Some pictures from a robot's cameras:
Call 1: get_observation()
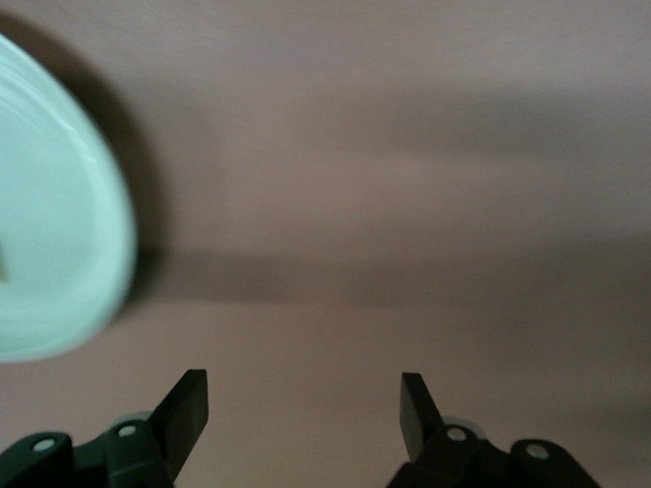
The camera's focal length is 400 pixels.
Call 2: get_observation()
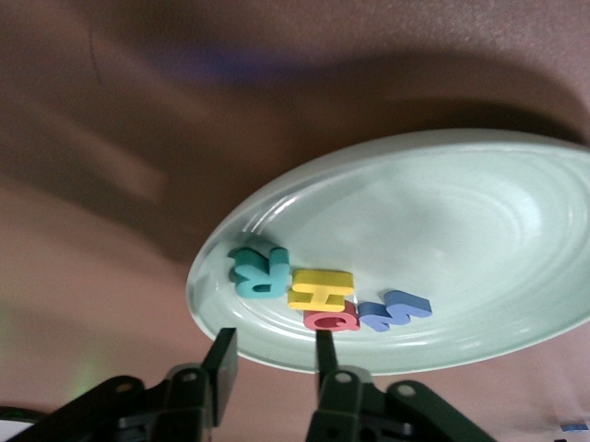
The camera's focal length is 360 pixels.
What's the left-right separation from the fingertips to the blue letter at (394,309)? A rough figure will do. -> Right by 7 centimeters
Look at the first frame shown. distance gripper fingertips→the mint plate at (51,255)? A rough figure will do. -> Approximately 18 centimeters
